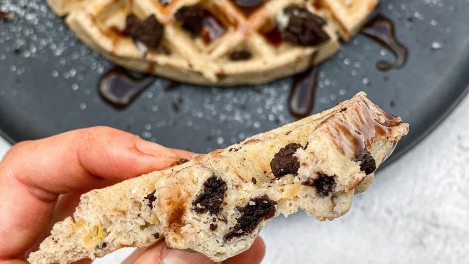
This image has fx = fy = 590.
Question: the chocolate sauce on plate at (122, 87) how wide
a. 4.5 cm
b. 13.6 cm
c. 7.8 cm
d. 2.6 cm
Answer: d.

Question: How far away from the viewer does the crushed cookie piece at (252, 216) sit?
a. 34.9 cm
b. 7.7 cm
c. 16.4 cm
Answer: c.

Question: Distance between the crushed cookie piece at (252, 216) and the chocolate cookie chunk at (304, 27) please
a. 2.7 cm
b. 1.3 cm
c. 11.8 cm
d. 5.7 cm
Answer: c.

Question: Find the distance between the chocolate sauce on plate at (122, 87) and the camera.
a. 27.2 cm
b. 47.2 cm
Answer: a.

